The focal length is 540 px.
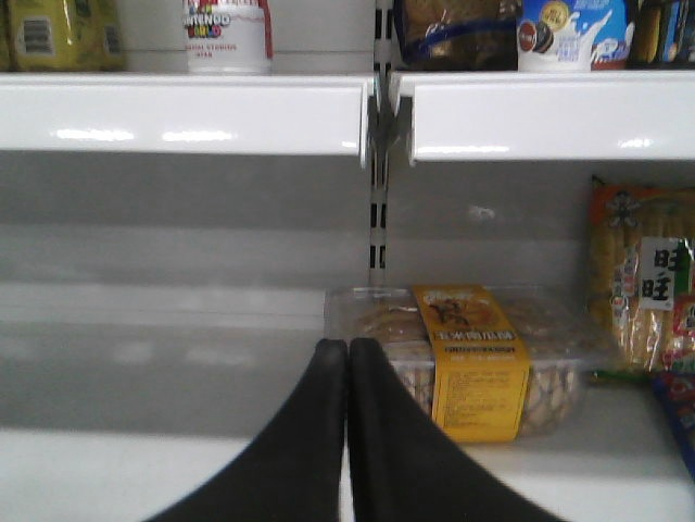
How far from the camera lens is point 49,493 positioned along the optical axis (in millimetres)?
414

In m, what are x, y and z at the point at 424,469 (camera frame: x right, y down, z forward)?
(0.009, 0.029, 0.070)

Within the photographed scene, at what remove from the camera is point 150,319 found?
26.62 inches

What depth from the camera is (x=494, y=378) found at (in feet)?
1.402

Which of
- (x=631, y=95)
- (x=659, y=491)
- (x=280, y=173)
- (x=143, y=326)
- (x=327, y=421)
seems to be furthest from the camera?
(x=143, y=326)

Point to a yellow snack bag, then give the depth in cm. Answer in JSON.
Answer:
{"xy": [642, 271], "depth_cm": 54.1}

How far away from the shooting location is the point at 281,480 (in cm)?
6.7

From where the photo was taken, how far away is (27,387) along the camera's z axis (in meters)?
0.556

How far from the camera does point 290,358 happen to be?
23.59 inches

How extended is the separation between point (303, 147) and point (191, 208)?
1.334 feet

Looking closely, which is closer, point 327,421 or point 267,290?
point 327,421

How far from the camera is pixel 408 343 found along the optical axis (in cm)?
45.0

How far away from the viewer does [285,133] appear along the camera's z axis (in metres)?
0.256

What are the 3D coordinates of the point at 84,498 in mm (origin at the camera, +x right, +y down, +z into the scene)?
(-202, 191, 409)

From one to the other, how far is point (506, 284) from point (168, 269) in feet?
1.326

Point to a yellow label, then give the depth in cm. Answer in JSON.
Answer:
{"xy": [467, 360], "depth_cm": 42.2}

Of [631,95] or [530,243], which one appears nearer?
[631,95]

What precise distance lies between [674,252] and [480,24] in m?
0.299

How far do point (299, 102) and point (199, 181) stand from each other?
0.391m
